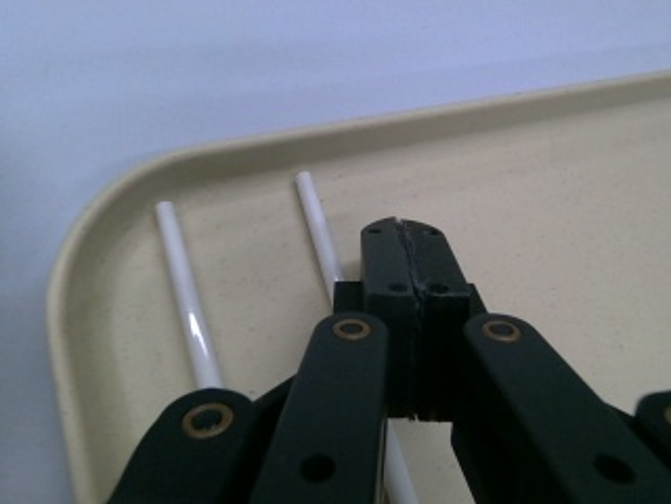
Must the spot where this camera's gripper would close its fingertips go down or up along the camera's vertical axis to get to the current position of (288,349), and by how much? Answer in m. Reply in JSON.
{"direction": "down", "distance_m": 0.020}

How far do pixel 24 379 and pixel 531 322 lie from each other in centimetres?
11.7

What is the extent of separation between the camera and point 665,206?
0.472 feet

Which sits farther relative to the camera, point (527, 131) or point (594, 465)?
point (527, 131)

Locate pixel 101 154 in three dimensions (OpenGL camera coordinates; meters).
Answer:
(-0.056, 0.024, -0.111)

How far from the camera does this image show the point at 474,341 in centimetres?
7.0

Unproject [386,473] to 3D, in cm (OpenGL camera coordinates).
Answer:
(1.1, -4.8, -9.7)

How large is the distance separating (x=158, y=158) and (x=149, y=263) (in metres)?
0.02

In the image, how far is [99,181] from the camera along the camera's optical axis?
10.9 cm

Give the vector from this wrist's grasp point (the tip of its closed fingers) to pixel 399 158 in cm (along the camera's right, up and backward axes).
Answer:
(0.4, 2.8, -1.4)

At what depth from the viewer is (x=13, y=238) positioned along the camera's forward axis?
0.10 meters

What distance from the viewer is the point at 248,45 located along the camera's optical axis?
13.3 centimetres

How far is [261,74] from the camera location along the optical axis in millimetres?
130

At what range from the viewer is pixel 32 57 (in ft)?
0.38

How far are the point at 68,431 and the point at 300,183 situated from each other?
0.07m

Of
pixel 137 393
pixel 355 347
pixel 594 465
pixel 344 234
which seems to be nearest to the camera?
pixel 594 465

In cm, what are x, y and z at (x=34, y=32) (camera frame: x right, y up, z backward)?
(-7.7, 5.6, -11.9)

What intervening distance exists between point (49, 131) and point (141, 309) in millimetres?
51

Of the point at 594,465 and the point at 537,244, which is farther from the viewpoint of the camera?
the point at 537,244

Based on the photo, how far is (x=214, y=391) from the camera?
0.06m

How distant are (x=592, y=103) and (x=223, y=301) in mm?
132

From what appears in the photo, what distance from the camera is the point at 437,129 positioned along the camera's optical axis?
0.13 meters

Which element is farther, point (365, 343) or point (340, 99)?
point (340, 99)

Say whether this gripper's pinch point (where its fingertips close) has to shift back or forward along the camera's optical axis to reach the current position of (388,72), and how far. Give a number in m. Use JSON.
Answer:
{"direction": "forward", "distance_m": 0.030}

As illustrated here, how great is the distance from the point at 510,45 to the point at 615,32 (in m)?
0.05

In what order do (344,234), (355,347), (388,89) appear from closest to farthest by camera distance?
(355,347), (344,234), (388,89)

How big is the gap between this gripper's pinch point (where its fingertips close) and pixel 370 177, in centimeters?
2.5
